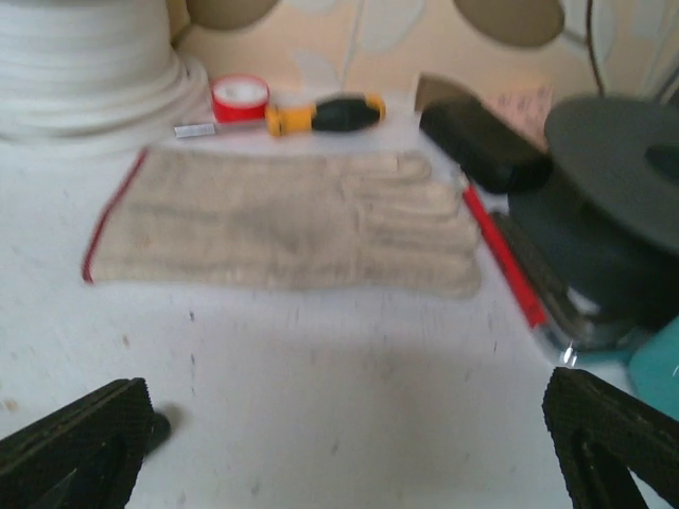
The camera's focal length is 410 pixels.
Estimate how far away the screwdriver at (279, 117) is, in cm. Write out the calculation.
Actual span ≈ 2.5 cm
Edge pixels: (279, 107), (281, 136)
Span in the image = √((281 - 279)² + (136 - 107)²) = 29 px
Distance from the camera = focal length · actual span / span in the image = 410 · 2.5 / 29 = 35.3 cm
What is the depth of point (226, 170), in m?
0.311
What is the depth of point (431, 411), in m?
0.217
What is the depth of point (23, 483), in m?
0.061
